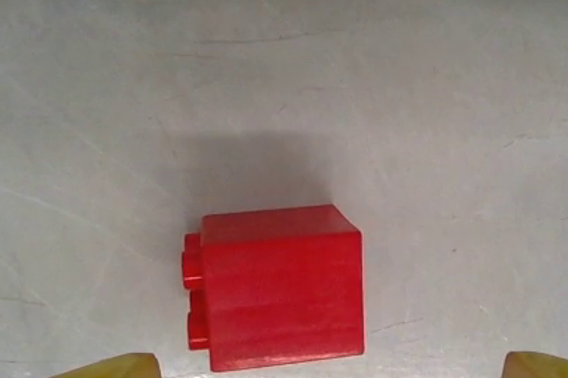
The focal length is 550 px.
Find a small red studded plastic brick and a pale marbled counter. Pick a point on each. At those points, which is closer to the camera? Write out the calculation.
Small red studded plastic brick: pixel (279, 286), depth ≈ 13.0 cm
Pale marbled counter: pixel (558, 188), depth ≈ 17.7 cm
Compare the depths: 13.0 < 17.7
Closer to the camera: small red studded plastic brick
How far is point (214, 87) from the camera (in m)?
0.151
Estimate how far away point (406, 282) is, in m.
0.172
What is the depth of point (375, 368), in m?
0.174
